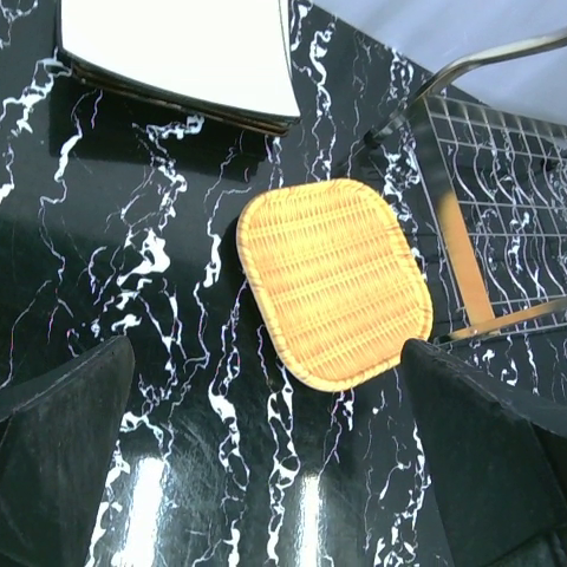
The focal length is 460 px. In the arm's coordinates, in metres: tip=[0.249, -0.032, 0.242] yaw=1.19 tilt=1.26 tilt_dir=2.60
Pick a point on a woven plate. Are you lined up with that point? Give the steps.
Woven plate: at (334, 277)
Going straight down, the gripper lands at: (132, 410)
Offset right in the picture ≈ 0.183 m
Offset up in the picture ≈ 0.141 m
Picture right, in the arm's axes = (cos(yaw), sin(yaw)) = (cos(1.19), sin(1.19)) = (0.372, 0.928)
Picture up, in the arm's axes = (-sin(yaw), cos(yaw)) = (-0.928, 0.372)
Move = offset right · picture right + offset up · picture up = 0.183 · (0.372, 0.928) + 0.141 · (-0.928, 0.372) = (-0.063, 0.222) m
Goal = tip + move = (0.249, -0.032) + (-0.063, 0.222) = (0.186, 0.190) m
Length of the move = √((-0.063)² + 0.222²) = 0.231 m
Lined up (within 0.02 m)? 0.231 ≥ 0.02, so no
